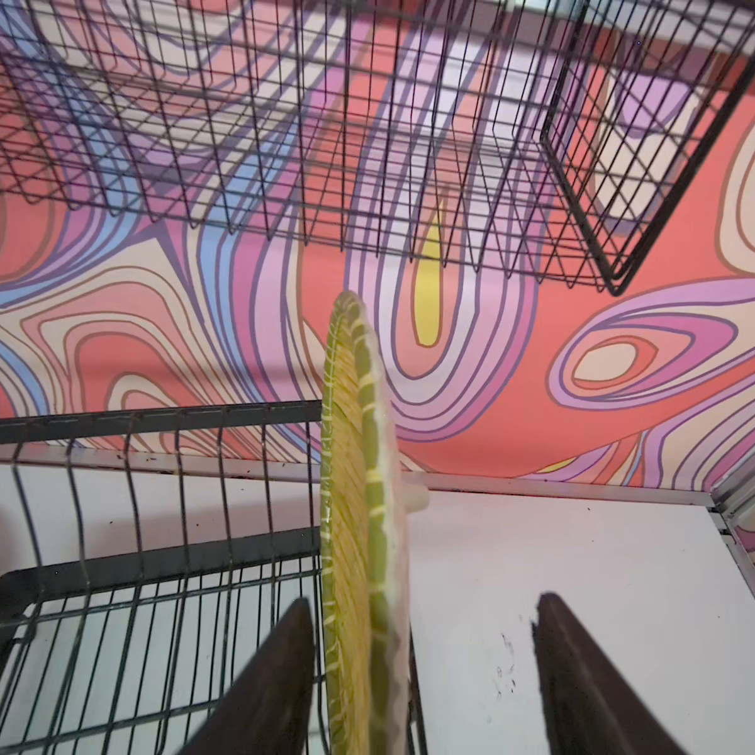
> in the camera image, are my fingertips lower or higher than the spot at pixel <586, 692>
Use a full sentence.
In the camera image, the fingertips appear higher than the spot at pixel <586, 692>.
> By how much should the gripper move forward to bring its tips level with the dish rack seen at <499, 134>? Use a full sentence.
Projected onto the approach axis, the distance from the fingertips to the dish rack seen at <499, 134> comes to 28.4 centimetres.
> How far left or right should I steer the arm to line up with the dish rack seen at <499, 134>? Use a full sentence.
With respect to the gripper tips, the lateral displacement of the dish rack seen at <499, 134> is 6.3 centimetres right.
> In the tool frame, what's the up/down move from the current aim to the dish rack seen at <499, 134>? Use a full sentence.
Looking through the wrist camera, the vertical separation between the gripper's forward line and the dish rack seen at <499, 134> is 9.7 centimetres up.
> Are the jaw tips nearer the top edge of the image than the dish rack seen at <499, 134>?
No.
